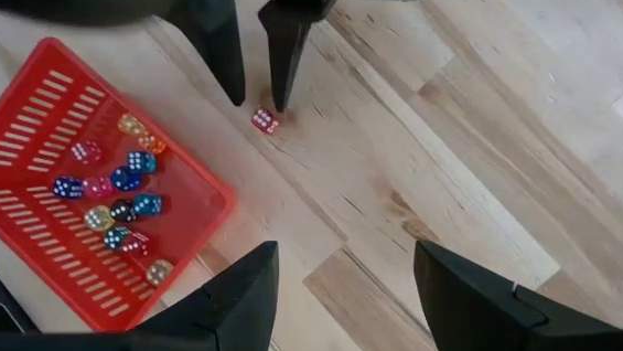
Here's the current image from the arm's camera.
Query: If the end effector travels 0.27 m straight along where it's pointed, does it stop short of the purple die at 126,180?
Options: Yes | No
Result: No
Query: From the TCP, which is closer: the dice at 66,184 or the red die at 265,121?
Options: the red die | the dice
Result: the red die
Query: lateral offset of the basket at 60,108 from the end effector's fingertips.
Options: left by 0.186 m | right by 0.186 m
Result: left by 0.186 m
Query: Relative to where the hand is now, is the purple die at 126,180 left or right?
Options: left | right
Result: left
Query: Tool frame: the basket at 60,108's up/down offset from the tool axis?
Options: down by 0.024 m | up by 0.024 m
Result: up by 0.024 m
